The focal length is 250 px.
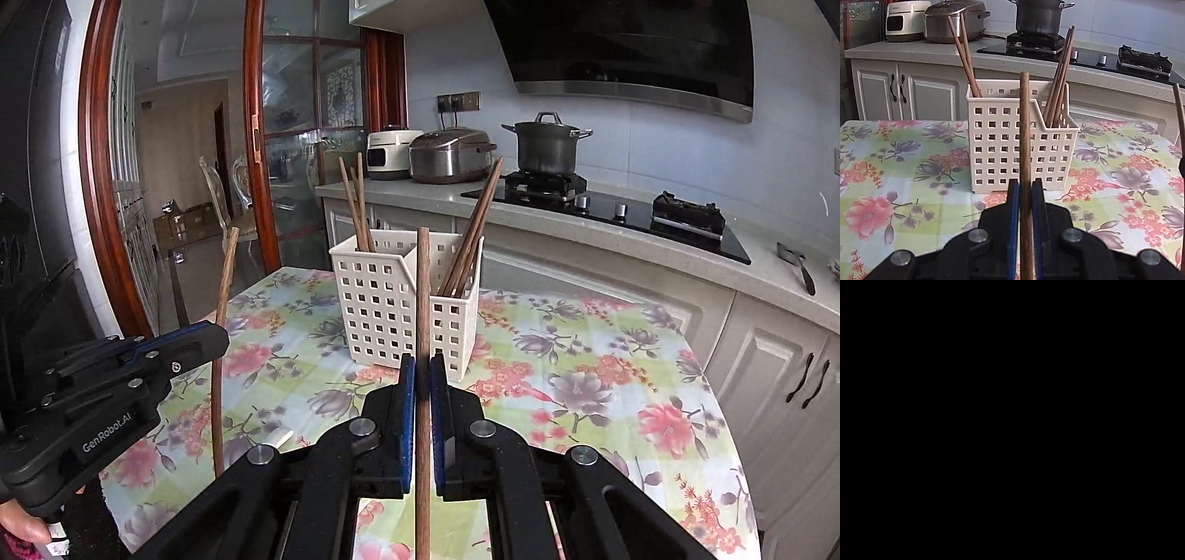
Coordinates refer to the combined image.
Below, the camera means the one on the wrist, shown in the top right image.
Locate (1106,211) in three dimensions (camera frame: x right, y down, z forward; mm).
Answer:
(134, 106, 336)

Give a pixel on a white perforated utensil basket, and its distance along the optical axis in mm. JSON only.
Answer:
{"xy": [1002, 150], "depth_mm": 328}

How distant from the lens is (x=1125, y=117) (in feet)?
2.456

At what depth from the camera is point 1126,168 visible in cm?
43.7

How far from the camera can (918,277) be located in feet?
0.216

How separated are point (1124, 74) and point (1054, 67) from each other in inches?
9.25

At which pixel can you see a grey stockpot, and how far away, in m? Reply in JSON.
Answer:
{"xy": [1039, 14], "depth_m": 0.890}

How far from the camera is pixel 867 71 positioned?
41.07 inches

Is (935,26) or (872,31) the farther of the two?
(872,31)

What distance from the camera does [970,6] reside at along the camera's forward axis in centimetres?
103.4

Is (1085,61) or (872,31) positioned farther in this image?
(872,31)

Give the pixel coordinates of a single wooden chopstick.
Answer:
(1026, 122)

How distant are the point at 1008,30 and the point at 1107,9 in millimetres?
560

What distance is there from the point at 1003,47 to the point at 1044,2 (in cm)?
24.8

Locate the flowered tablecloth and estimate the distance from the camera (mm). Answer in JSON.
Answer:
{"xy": [872, 184], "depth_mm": 353}

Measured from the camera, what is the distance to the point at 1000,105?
0.966 ft

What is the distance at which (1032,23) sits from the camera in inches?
36.01

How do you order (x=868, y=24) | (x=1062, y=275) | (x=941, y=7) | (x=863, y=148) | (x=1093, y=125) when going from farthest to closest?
(x=868, y=24), (x=941, y=7), (x=1093, y=125), (x=863, y=148), (x=1062, y=275)

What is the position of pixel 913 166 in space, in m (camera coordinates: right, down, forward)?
(-0.170, 0.046, 0.407)

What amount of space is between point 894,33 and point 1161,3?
54.72 inches

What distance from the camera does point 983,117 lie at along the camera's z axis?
0.982 feet
